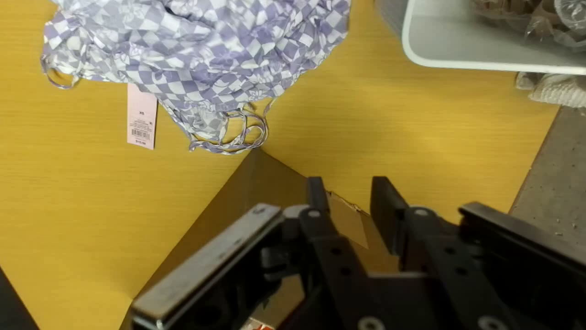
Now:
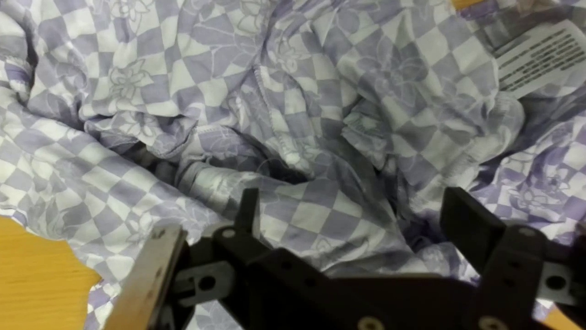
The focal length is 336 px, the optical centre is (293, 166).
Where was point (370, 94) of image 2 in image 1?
out of view
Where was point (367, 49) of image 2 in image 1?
out of view
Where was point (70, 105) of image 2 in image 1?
out of view
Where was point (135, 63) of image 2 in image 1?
out of view
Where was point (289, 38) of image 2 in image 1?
out of view
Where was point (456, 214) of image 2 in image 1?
on the gripper
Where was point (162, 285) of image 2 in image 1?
on the gripper
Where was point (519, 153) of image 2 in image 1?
out of view
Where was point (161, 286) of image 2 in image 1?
on the gripper
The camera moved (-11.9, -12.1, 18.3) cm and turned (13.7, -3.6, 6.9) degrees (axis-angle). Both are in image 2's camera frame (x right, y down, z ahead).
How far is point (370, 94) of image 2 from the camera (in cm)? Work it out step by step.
In image 1: out of view, so can't triangulate
Depth ≈ 16.3 cm
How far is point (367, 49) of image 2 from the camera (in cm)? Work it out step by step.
In image 1: out of view, so can't triangulate
Depth ≈ 16.1 cm
